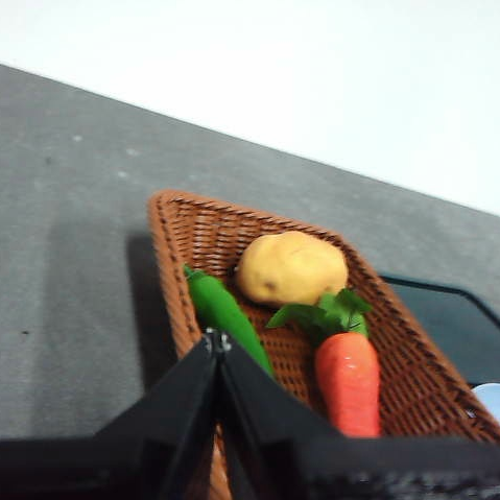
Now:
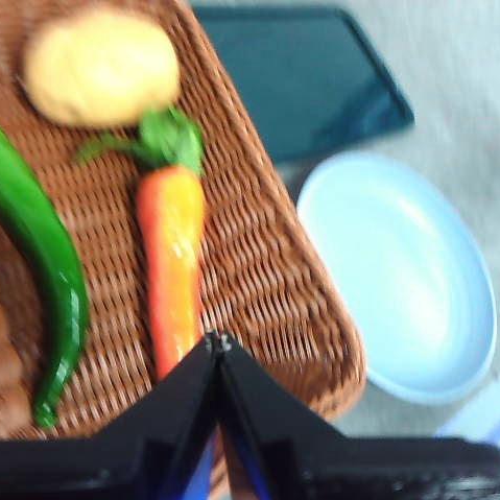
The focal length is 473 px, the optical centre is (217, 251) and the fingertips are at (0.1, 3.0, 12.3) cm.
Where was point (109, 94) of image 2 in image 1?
[300, 276]
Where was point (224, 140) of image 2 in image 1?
[388, 328]
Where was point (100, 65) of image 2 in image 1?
[298, 256]
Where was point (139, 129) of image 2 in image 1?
[320, 306]
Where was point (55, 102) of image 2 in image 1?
[261, 279]
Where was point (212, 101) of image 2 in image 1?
[374, 300]
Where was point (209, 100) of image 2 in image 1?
[371, 300]
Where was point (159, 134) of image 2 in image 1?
[336, 308]
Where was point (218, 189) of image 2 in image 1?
[385, 367]
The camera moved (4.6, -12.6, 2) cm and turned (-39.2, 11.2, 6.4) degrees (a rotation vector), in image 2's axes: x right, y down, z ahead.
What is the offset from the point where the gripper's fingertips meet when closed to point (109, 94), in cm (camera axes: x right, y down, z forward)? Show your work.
Same point in image 1: (300, 276)
Lens distortion: small
Without the rotation = (300, 276) rotated by (39.2, -11.2, -6.4) degrees = (192, -99)
Parallax in y = -99 − 94 = -193 px
Pixels from centre = -99 − 251 = -350 px
Depth = (focal length × move down − pixels from centre × move ahead) ÷ parallax = (473 × (-12.6) − (-350) × 2) ÷ (-193) = (-5959.8 − (-700)) ÷ (-193) = -5259.8 ÷ (-193) = 27.3 cm
Right of the camera = (x − centre x) × depth ÷ focal length = (109 − 217) × 27.3 ÷ 473 = -6.2 cm
Down from the camera = (y − centre y) × depth ÷ focal length = (94 − 251) × 27.3 ÷ 473 = -9.1 cm
From the fingertips = (right, down, depth) − fingertips = (-6.2, -9.1, 27.3) − (0.1, 3.0, 12.3) = (-6.3, -12.1, 15.0) cm
Would the fingertips close on that exact spot? no
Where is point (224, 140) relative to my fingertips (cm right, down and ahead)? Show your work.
Same point in image 1: (388, 328)
Lens distortion: small
Without the rotation = (388, 328) rotated by (39.2, -11.2, -6.4) degrees = (291, -34)
Parallax in y = -34 − 140 = -174 px
Pixels from centre = -34 − 251 = -285 px
Depth = (focal length × move down − pixels from centre × move ahead) ÷ parallax = (473 × (-12.6) − (-285) × 2) ÷ (-174) = (-5959.8 − (-570)) ÷ (-174) = -5389.8 ÷ (-174) = 31.0 cm
Right of the camera = (x − centre x) × depth ÷ focal length = (224 − 217) × 31.0 ÷ 473 = 0.5 cm
Down from the camera = (y − centre y) × depth ÷ focal length = (140 − 251) × 31.0 ÷ 473 = -7.3 cm
From the fingertips = (right, down, depth) − fingertips = (0.5, -7.3, 31.0) − (0.1, 3.0, 12.3) = (0.4, -10.3, 18.7) cm
Would the fingertips close on that exact spot? no
